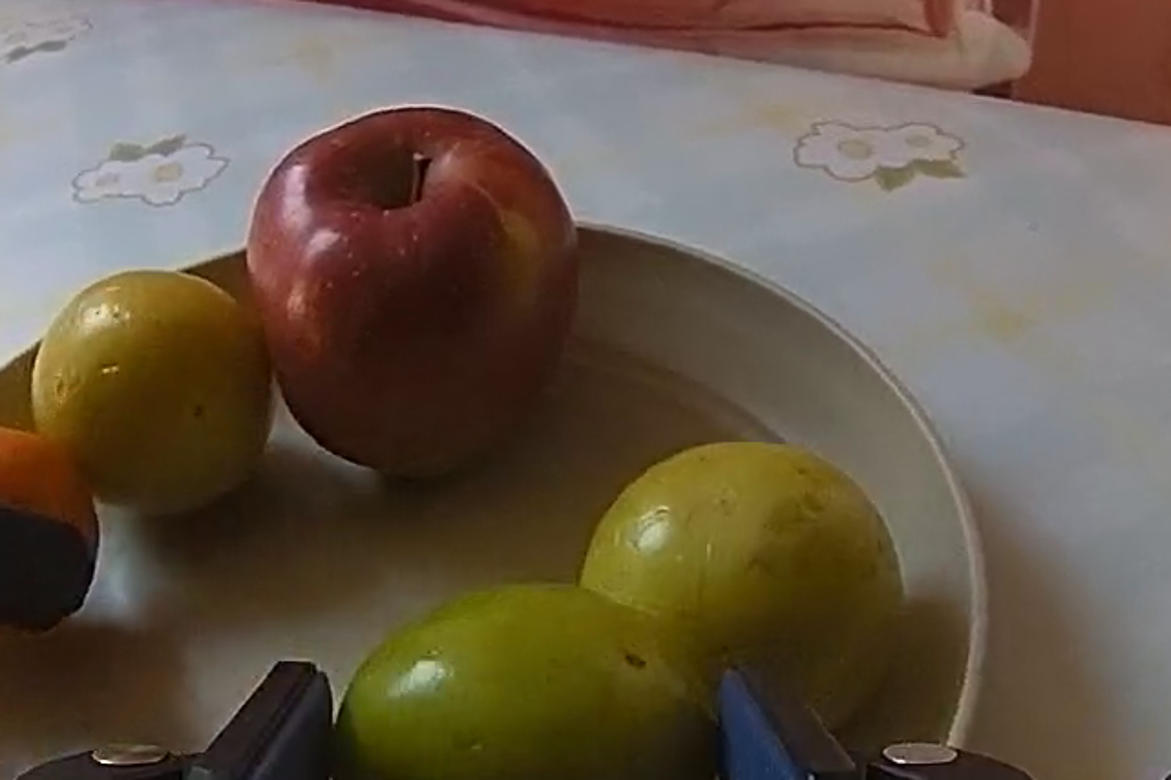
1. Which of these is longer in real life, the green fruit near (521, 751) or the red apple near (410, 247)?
red apple
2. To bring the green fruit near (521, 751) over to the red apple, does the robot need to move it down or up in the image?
up
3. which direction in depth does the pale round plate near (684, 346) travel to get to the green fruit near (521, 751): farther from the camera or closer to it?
closer
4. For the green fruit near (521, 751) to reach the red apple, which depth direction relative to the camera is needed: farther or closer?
farther
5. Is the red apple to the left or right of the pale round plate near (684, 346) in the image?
left
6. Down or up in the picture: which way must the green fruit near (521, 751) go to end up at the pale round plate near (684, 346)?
up
